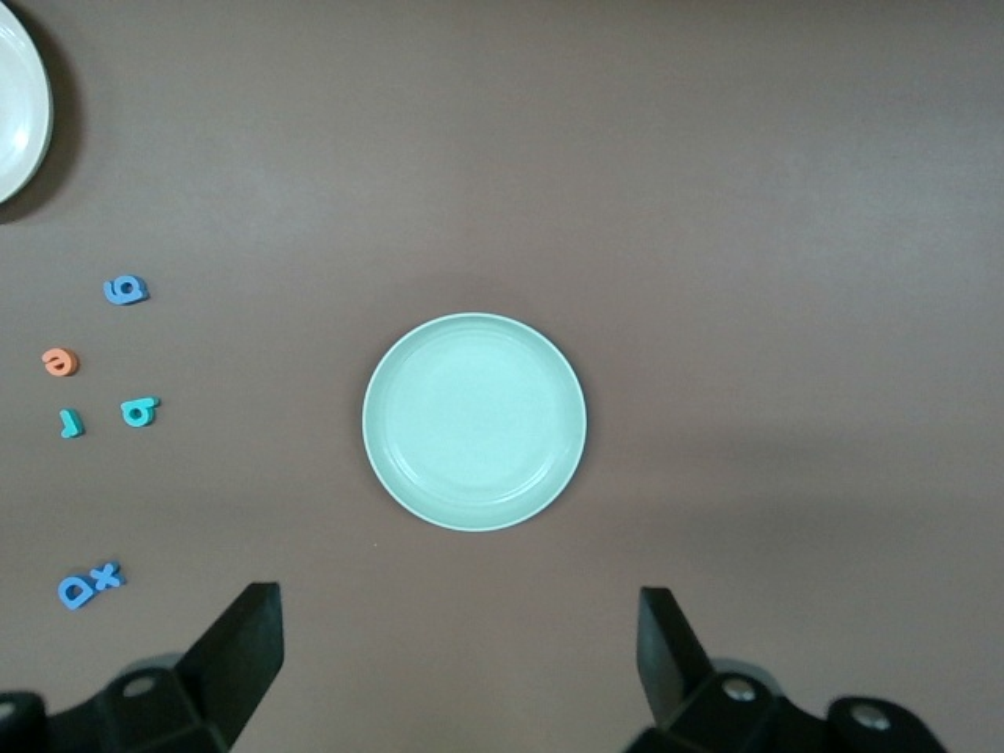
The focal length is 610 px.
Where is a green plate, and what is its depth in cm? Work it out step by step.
Position in the image: (476, 403)
Edges: (396, 500), (551, 344)
Span in pixels = sqrt((551 - 396)^2 + (500 - 344)^2) = 220 px
Real span: about 20.0 cm
Distance = focal length * real span / span in pixels = 610 * 20.0 / 220 = 55.5 cm
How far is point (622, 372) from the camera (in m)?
0.556
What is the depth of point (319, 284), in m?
0.549
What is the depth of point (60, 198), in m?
0.540
